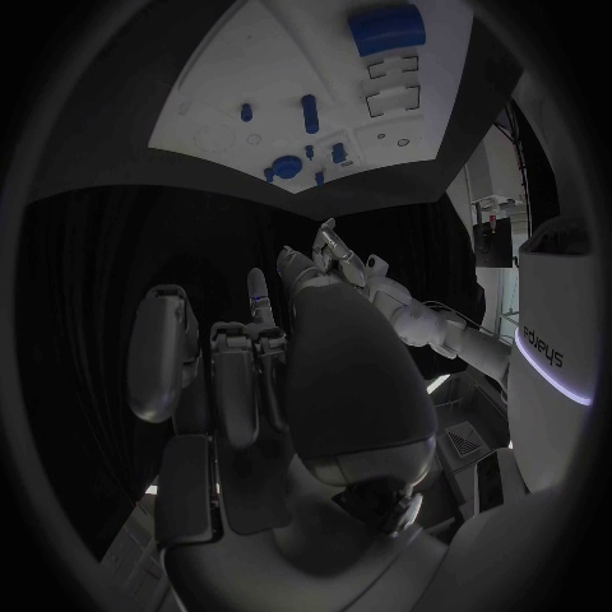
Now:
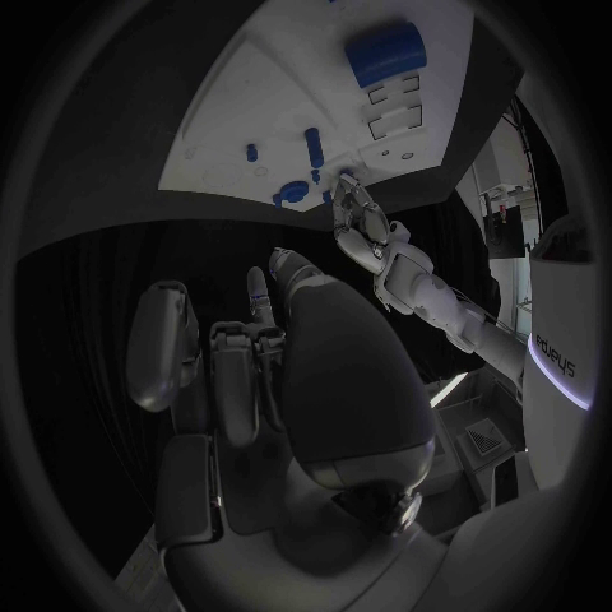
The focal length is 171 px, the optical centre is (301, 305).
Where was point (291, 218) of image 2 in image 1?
[281, 200]
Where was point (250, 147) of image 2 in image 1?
[245, 107]
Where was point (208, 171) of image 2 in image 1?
[201, 132]
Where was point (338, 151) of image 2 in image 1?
[334, 127]
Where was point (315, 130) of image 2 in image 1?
[312, 98]
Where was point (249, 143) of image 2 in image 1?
[244, 102]
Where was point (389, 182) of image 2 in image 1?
[383, 172]
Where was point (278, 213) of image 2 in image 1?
[268, 191]
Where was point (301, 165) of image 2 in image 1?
[296, 137]
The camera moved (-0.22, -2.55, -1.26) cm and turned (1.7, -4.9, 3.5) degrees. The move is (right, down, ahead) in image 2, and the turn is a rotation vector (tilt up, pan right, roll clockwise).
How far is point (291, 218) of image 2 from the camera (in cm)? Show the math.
In image 1: (281, 200)
Lens distortion: too large to triangulate
Depth by eye ≈ 52.2 cm
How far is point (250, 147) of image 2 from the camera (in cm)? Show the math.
In image 1: (245, 107)
Lens distortion: too large to triangulate
Depth by eye ≈ 16.3 cm
